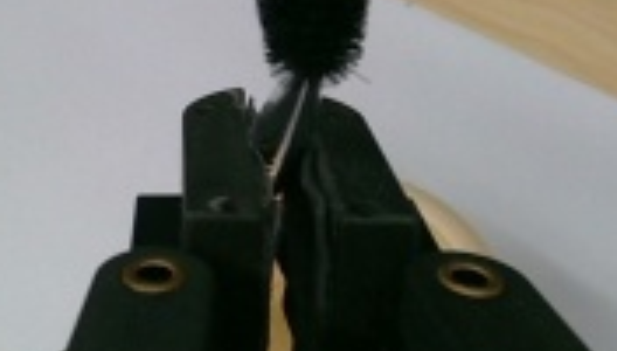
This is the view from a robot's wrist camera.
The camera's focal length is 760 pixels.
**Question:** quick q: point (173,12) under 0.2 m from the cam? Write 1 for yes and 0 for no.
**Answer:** 0

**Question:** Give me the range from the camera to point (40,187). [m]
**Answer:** Maybe 0.367 m.

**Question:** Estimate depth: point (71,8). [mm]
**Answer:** Approximately 425 mm.

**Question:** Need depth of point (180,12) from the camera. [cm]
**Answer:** Looks like 41.2 cm.

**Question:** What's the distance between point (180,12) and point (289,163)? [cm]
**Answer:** 33.9 cm

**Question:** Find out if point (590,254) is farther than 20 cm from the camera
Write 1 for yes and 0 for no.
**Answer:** 1

